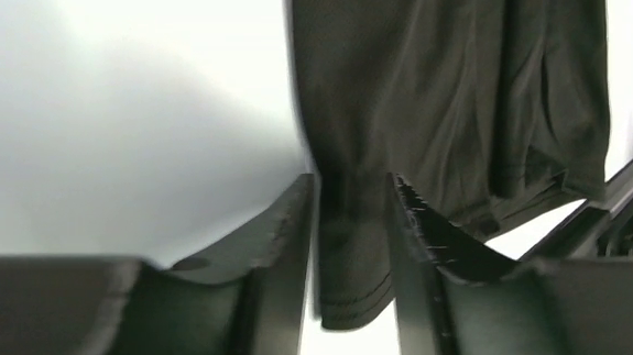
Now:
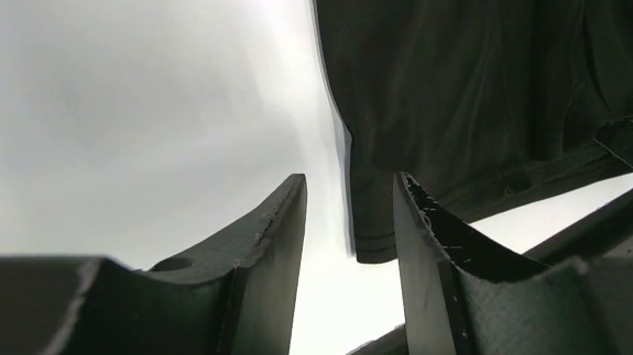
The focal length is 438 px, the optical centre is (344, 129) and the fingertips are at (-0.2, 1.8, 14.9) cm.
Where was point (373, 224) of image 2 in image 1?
[345, 286]
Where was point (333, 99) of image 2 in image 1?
[305, 136]
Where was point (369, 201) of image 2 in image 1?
[341, 261]
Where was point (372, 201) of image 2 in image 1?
[344, 261]
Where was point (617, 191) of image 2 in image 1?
[560, 218]
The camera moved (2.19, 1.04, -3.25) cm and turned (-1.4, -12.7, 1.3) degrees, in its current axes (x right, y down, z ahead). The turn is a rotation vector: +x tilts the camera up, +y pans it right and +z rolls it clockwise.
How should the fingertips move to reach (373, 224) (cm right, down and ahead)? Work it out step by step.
Match in image 1: (345, 286)
Lens distortion: small
With the camera's turn undone = (345, 286) rotated by (1.4, 12.7, -1.3) degrees = (447, 277)
Disparity in x = 447 - 373 = 74 px
Pixels from centre = 447 - 344 = 103 px
Depth = (focal length * move right - pixels from centre * move ahead) / disparity = (438 * 2.19 - 103 * (-3.25)) / 74 = (959.22 - (-334.75)) / 74 = 1293.97 / 74 = 17.5 cm
Right of the camera = (x - centre x) * depth / focal length = (373 - 344) * 17.5 / 438 = 1.2 cm
Down from the camera = (y - centre y) * depth / focal length = (224 - 129) * 17.5 / 438 = 3.8 cm
Offset = (right, down, depth) - fingertips = (1.2, 3.8, 17.5) - (-0.2, 1.8, 14.9) = (1.4, 2.0, 2.6) cm
Is that point where the fingertips would close? no
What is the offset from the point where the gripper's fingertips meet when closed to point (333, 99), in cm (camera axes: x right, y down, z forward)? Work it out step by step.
Match in image 1: (305, 136)
Lens distortion: small
With the camera's turn undone = (305, 136) rotated by (1.4, 12.7, -1.3) degrees = (403, 125)
Disparity in x = 403 - 333 = 70 px
Pixels from centre = 403 - 344 = 59 px
Depth = (focal length * move right - pixels from centre * move ahead) / disparity = (438 * 2.19 - 59 * (-3.25)) / 70 = (959.22 - (-191.75)) / 70 = 1150.97 / 70 = 16.4 cm
Right of the camera = (x - centre x) * depth / focal length = (333 - 344) * 16.4 / 438 = -0.4 cm
Down from the camera = (y - centre y) * depth / focal length = (99 - 129) * 16.4 / 438 = -1.1 cm
Offset = (right, down, depth) - fingertips = (-0.4, -1.1, 16.4) - (-0.2, 1.8, 14.9) = (-0.2, -2.9, 1.5) cm
Is that point where the fingertips would close? no
